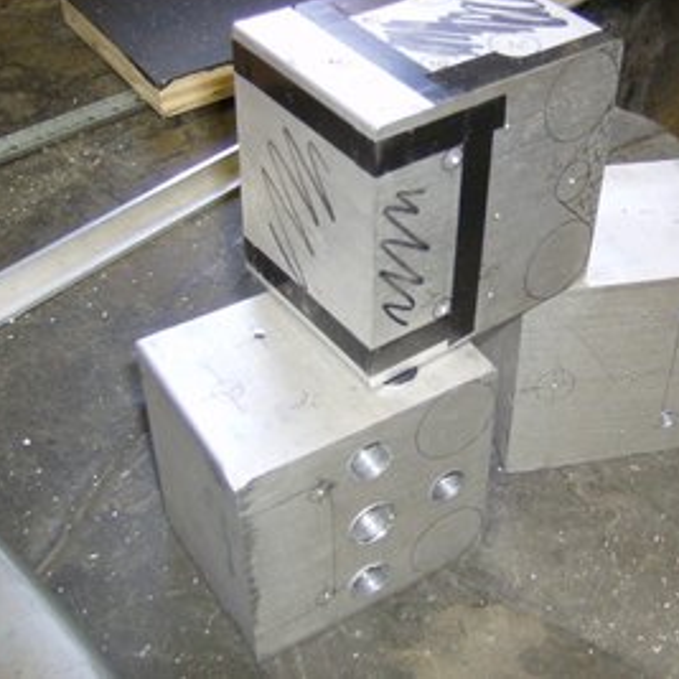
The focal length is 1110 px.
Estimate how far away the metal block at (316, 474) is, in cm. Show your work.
Edge pixels: (262, 292), (262, 657)
True size ≈ 19.1 cm
Apparent size = 657 − 292 = 365 px
Depth = focal length × true size ÷ apparent size = 1110 × 19.1 ÷ 365 = 58.1 cm
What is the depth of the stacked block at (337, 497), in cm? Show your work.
Edge pixels: (269, 294), (269, 656)
True size ≈ 18.9 cm
Apparent size = 656 − 294 = 362 px
Depth = focal length × true size ÷ apparent size = 1110 × 18.9 ÷ 362 = 58.0 cm
